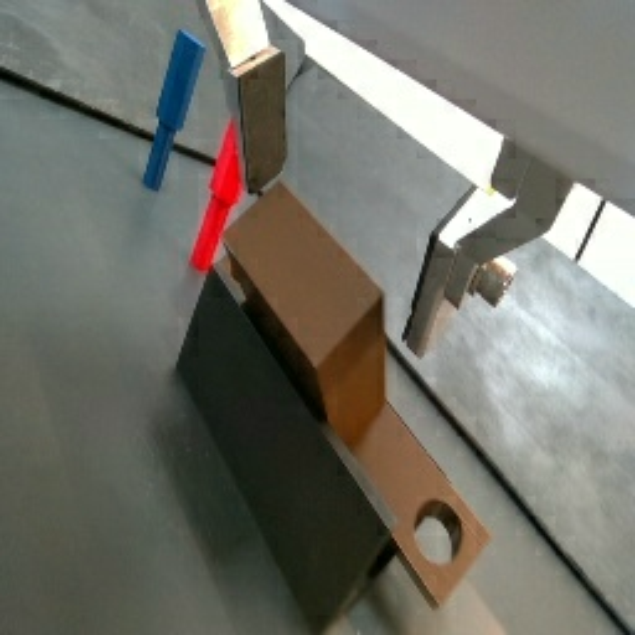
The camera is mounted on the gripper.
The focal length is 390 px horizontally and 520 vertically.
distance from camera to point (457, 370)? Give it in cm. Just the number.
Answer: 36.1
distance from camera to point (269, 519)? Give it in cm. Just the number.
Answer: 16.1
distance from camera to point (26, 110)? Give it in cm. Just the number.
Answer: 30.9
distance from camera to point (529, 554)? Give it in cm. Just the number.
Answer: 27.1
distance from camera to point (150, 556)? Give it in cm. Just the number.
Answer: 13.2
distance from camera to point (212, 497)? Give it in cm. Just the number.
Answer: 16.2
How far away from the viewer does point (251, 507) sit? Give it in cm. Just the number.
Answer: 16.8
